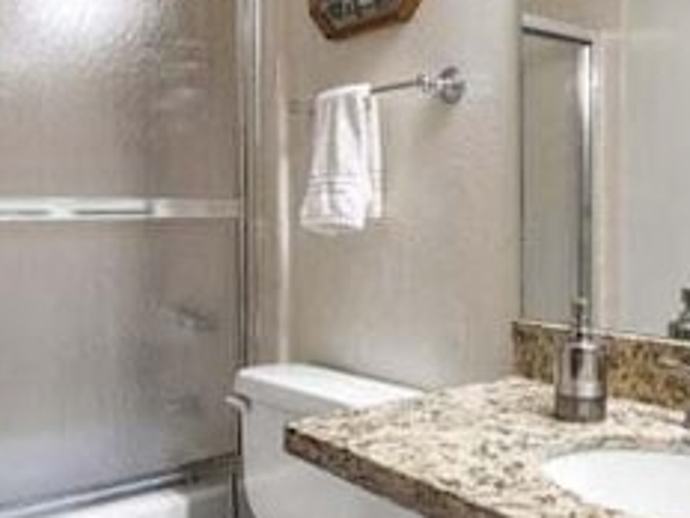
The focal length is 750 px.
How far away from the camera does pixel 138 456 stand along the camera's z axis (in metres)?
1.88

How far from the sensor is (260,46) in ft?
6.57

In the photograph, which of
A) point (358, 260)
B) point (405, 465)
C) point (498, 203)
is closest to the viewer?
point (405, 465)

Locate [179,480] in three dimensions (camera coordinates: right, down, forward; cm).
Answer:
(-41, 55, 193)

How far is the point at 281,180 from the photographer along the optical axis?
2003 mm

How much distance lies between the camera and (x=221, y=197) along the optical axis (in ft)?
6.51

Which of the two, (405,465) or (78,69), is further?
(78,69)

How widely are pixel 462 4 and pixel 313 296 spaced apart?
80 cm

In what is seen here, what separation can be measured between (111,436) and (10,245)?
1.69 feet

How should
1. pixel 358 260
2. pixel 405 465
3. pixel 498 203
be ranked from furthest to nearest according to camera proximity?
pixel 358 260
pixel 498 203
pixel 405 465

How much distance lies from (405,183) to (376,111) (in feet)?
0.57

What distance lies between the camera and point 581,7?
4.05 feet

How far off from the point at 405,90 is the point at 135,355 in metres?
0.93

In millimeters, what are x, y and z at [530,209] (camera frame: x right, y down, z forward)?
(334, -93, 1342)

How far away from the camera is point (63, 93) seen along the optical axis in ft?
5.69

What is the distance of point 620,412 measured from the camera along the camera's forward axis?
1.12 metres

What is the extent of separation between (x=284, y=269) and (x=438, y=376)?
612mm

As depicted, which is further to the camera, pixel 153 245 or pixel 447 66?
pixel 153 245

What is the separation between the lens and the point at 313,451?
0.99 m

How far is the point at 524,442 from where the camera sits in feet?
3.23

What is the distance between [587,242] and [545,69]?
311mm

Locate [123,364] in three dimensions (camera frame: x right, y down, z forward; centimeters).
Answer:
(-54, 25, 186)
